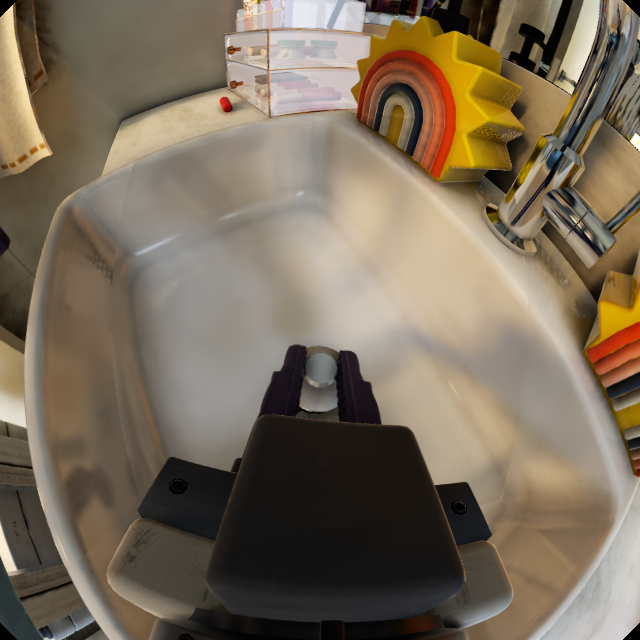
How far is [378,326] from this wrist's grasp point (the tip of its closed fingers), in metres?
0.089

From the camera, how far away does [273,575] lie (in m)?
0.019

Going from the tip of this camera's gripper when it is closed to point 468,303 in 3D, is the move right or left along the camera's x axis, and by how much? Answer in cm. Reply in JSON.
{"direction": "right", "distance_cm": 10.4}

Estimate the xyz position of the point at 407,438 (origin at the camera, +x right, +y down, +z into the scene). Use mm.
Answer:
(16, 22, 44)

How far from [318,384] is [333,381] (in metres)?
0.011

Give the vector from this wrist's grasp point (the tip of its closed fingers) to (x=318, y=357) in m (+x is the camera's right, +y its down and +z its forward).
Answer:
(-0.002, -0.003, -0.009)

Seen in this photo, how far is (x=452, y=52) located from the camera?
89 mm

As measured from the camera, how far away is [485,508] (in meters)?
0.156

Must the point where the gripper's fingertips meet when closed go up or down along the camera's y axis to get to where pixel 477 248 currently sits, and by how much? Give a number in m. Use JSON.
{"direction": "up", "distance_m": 0.071}

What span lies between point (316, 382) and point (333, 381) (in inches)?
0.50

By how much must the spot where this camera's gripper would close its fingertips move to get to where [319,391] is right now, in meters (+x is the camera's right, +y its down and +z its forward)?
(-0.001, 0.021, -0.001)

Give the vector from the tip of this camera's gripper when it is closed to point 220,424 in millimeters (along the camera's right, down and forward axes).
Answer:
(-79, 57, 20)

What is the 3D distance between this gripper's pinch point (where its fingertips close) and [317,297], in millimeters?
94

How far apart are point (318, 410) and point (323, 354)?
0.038 metres

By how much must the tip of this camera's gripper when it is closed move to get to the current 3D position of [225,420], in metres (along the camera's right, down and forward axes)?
(-0.075, 0.054, 0.023)

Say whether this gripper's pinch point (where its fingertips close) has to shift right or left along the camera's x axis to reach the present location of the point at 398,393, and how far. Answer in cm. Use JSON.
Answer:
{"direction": "right", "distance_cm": 6.5}

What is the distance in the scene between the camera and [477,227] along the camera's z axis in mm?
147

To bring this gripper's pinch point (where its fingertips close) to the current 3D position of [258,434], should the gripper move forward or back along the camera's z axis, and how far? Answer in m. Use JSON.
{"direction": "back", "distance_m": 0.125}

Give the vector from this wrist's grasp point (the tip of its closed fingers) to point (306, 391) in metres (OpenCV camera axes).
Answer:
(-0.010, 0.021, -0.001)

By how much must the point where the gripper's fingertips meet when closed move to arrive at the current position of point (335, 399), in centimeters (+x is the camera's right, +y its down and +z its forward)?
(0.9, 2.6, -0.1)
